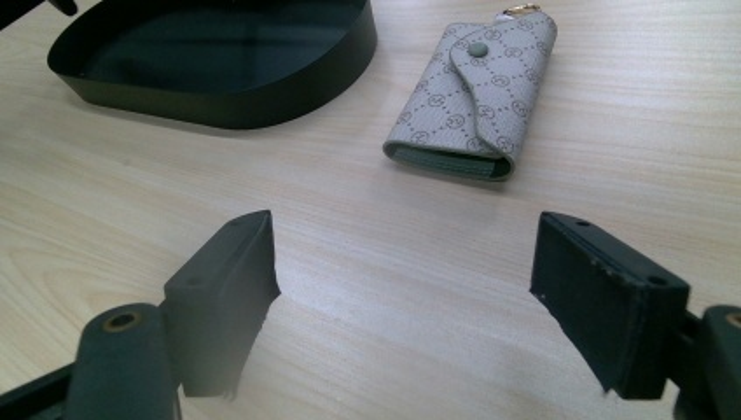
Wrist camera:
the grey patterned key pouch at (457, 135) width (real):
5.9 cm
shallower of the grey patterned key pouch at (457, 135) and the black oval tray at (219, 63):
the grey patterned key pouch
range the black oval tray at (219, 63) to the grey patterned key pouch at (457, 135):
21.6 cm
